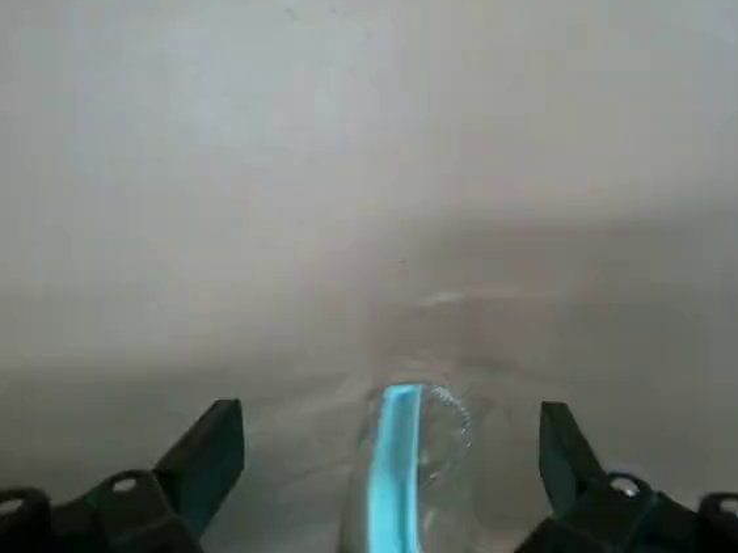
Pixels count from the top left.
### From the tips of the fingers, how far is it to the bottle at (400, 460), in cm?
11.6 cm

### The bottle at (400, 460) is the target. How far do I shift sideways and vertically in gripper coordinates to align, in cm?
left by 0.4 cm; down by 7.0 cm

